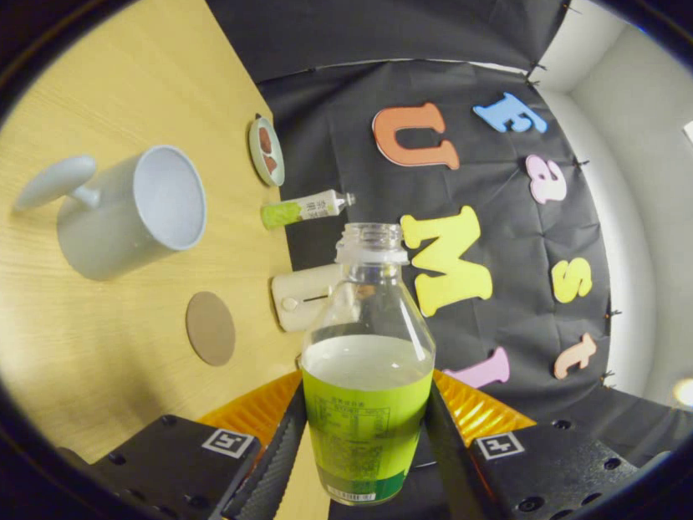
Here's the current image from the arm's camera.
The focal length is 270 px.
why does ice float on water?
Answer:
ice is less dense than liquid water, so it floats.
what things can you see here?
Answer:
there's a bottle in the gripper, a mug, a brown disc, a small dish, a cream toaster-like thing, another bottle-like container and some colourful letters.
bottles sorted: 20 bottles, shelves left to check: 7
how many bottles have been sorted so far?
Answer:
20 bottles
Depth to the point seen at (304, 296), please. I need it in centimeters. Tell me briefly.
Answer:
Roughly 52.5 cm.
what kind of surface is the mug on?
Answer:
a light wood-look tabletop
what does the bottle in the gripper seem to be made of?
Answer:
it looks like it's made of clear plastic.
